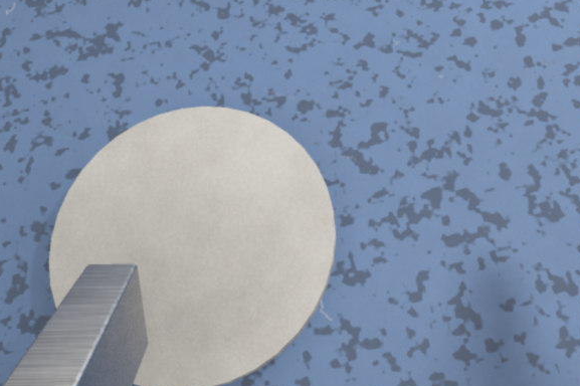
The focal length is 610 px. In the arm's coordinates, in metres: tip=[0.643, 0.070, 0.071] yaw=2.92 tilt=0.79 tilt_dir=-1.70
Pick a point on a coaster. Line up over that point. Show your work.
Coaster: pixel (203, 239)
Going straight down, the gripper lands at: (372, 332)
Gap right in the picture ≈ -0.049 m
Gap up in the picture ≈ 0.028 m
Picture right, in the arm's axes = (cos(yaw), sin(yaw)) = (cos(2.92), sin(2.92)) = (-0.976, 0.220)
Picture up, in the arm's axes = (-sin(yaw), cos(yaw)) = (-0.220, -0.976)
Move = gap right × picture right + gap up × picture up = -0.049 × (-0.976, 0.220) + 0.028 × (-0.220, -0.976) = (0.042, -0.038) m
New position = tip + move = (0.643, 0.070) + (0.042, -0.038) = (0.685, 0.032) m
Length of the move = √(0.042² + (-0.038)²) = 0.057 m
Lined up before moving (within 0.02 m)? 0.057 ≥ 0.02, so no
